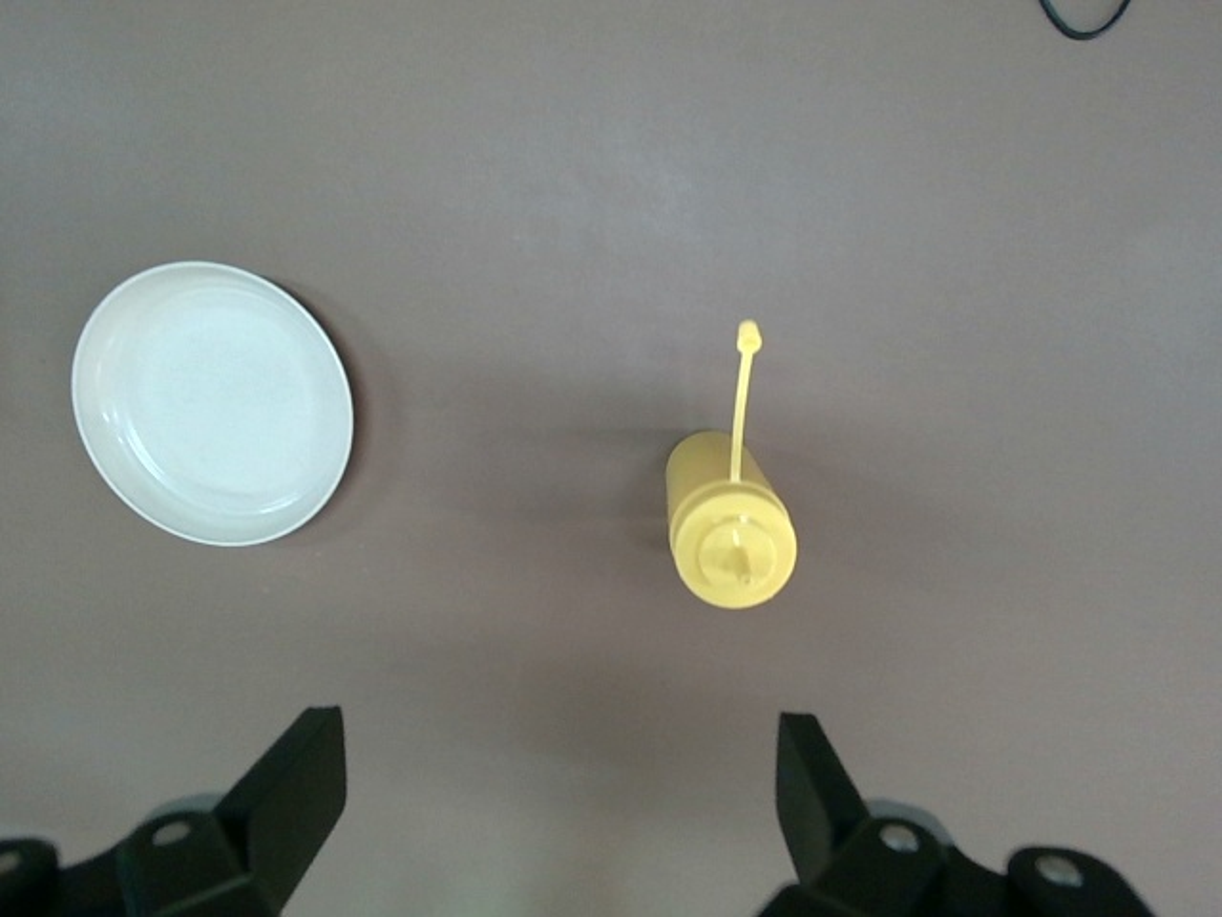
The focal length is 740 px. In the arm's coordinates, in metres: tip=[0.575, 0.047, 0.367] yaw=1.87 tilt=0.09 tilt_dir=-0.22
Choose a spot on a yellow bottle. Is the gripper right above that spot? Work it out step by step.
Yellow bottle: at (732, 530)
Where the gripper would land: (618, 445)
Gap right in the image: about 0.059 m
Gap up in the image: about -0.012 m
Image right, in the arm's axes = (cos(yaw), sin(yaw)) = (cos(1.87), sin(1.87)) = (-0.295, 0.956)
Image up, in the arm's axes = (-sin(yaw), cos(yaw)) = (-0.956, -0.295)
Move = gap right * image right + gap up * image up = 0.059 * (-0.295, 0.956) + (-0.012) * (-0.956, -0.295) = (-0.006, 0.060) m
Goal = tip + move = (0.575, 0.047) + (-0.006, 0.060) = (0.569, 0.107) m
Distance to move = sqrt((-0.006)^2 + 0.060^2) = 0.060 m
Lined up (within 0.02 m)? 0.060 >= 0.02, so no
